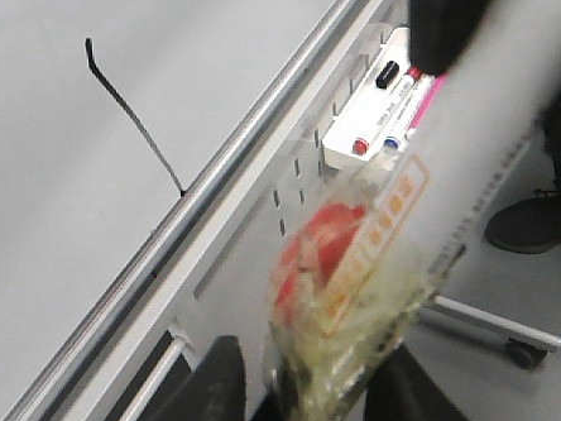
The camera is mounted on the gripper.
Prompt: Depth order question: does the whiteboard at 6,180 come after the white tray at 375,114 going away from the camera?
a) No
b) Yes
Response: a) No

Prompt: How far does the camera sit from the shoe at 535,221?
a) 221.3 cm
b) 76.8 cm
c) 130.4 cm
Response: c) 130.4 cm

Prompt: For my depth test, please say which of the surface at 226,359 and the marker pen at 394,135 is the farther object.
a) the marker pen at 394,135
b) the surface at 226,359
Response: a) the marker pen at 394,135

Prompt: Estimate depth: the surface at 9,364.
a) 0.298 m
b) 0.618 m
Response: a) 0.298 m

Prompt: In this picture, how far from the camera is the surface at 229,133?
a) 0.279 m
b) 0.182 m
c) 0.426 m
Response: c) 0.426 m

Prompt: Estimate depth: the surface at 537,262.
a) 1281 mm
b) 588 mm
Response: a) 1281 mm

